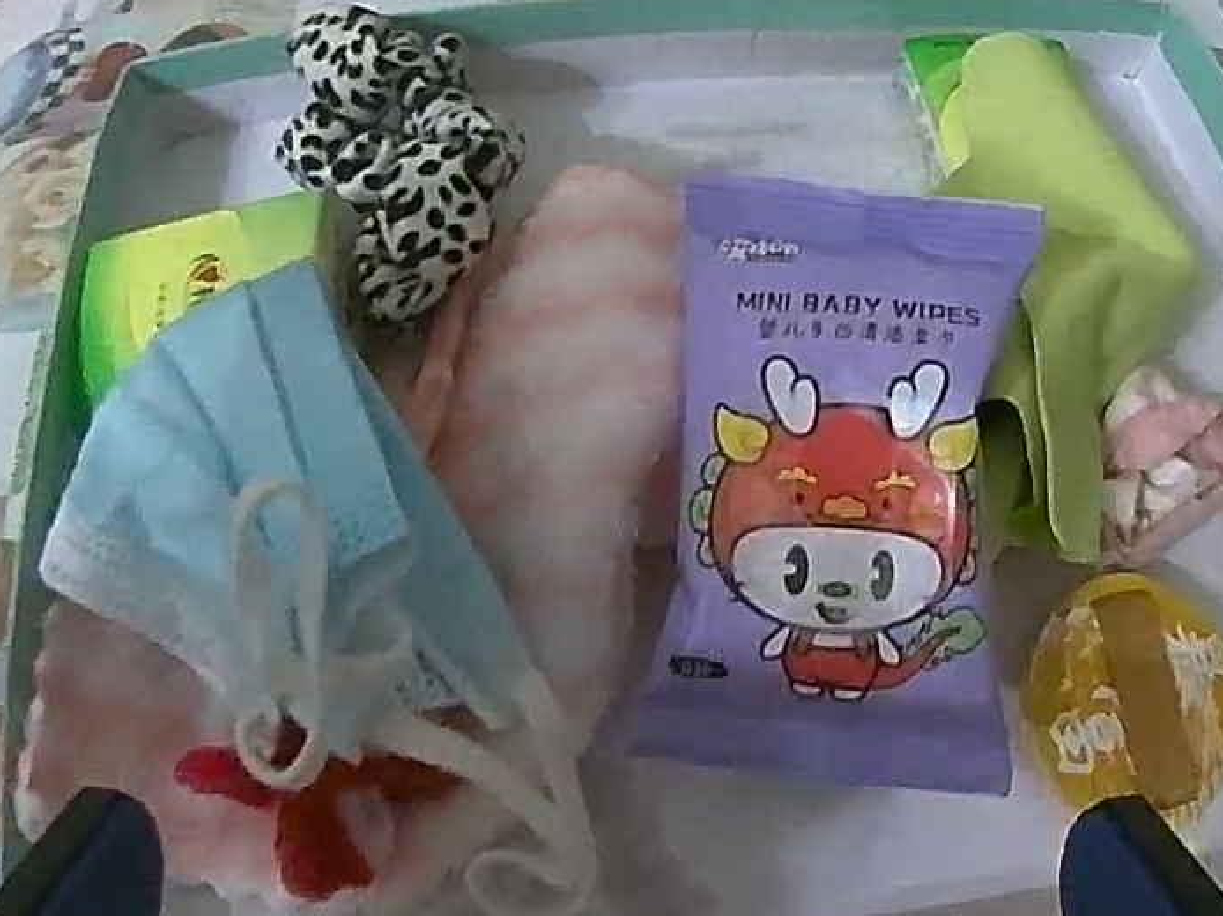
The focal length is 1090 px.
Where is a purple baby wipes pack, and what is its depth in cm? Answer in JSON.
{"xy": [836, 492], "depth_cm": 16.9}
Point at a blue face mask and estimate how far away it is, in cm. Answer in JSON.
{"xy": [265, 492], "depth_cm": 14.7}
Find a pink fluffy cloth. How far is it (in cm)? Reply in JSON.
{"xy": [564, 369], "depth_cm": 19.3}
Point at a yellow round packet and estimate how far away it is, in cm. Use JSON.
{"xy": [1135, 694], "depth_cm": 19.1}
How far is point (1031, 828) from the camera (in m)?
0.198
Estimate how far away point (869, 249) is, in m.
0.179
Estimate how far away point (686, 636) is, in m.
0.173
